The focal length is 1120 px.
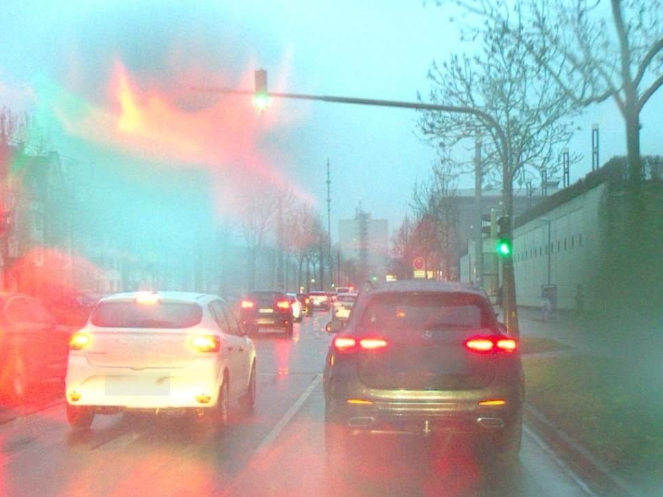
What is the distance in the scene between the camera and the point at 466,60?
91.1 ft

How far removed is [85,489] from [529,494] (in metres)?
4.78

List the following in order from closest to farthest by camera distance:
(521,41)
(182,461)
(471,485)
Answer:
(471,485) → (182,461) → (521,41)

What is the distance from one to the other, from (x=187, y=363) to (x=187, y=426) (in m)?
0.63

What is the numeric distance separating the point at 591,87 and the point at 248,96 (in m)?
10.8

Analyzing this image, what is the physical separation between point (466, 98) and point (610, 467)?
18916mm

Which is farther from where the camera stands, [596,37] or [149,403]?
[596,37]

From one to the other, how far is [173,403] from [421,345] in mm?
3382

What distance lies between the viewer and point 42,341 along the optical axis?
11.8 meters

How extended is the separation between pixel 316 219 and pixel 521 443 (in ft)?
8.21

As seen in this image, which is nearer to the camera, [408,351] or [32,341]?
[408,351]

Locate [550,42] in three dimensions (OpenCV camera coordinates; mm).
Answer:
(3349, -3004, 17082)

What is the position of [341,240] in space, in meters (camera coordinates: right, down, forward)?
(0.09, -0.06, 9.53)

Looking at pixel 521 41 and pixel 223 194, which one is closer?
pixel 521 41

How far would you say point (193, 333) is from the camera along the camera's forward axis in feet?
39.3

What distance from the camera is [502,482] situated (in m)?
9.32

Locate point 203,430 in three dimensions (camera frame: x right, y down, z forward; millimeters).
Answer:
(-1328, 1807, 11788)

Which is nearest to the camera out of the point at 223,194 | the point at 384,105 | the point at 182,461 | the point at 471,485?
the point at 471,485

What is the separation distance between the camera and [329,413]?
9.40 metres

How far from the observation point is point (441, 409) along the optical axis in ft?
31.0

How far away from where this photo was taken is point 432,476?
9.37 metres

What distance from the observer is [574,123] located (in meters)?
28.2

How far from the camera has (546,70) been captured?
55.8 feet
